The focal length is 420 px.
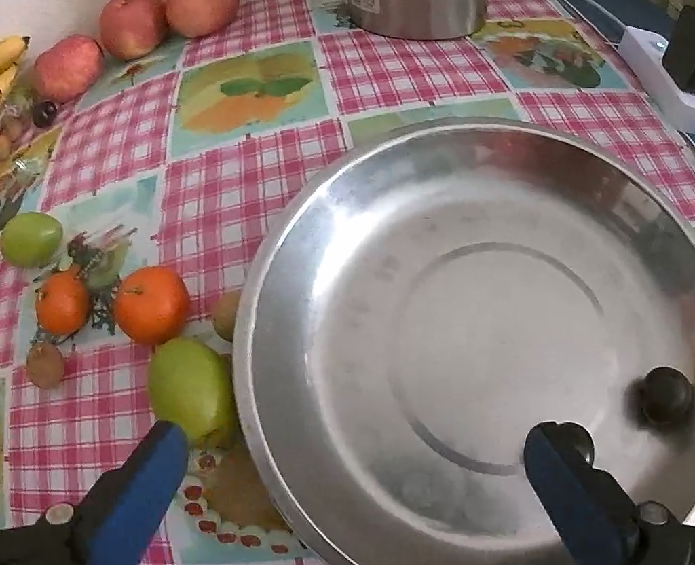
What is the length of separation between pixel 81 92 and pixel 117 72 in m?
0.043

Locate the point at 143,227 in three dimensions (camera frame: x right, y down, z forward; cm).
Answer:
(-12.8, -3.6, 23.7)

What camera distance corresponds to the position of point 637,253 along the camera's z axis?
0.184 m

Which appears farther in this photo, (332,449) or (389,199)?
(389,199)

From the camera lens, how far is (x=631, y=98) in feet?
0.817

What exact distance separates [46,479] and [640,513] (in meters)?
0.264

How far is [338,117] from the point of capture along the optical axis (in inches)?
10.14

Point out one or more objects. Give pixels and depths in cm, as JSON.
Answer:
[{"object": "large shiny steel plate", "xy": [491, 223], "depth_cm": 20.9}, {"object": "pale green pear-shaped fruit", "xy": [189, 390], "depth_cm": 15.3}]

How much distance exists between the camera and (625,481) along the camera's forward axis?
0.140 meters

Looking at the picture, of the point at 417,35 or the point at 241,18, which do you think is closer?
the point at 417,35

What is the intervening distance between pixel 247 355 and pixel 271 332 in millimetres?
16

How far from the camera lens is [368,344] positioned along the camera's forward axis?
187mm

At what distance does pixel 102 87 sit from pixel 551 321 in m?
0.437

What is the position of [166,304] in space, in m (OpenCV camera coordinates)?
(-0.084, 0.009, 0.181)

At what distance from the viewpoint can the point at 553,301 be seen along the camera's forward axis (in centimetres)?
18.7

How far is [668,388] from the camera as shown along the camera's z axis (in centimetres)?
14.3

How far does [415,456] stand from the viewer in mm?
163

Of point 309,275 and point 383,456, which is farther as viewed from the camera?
point 309,275
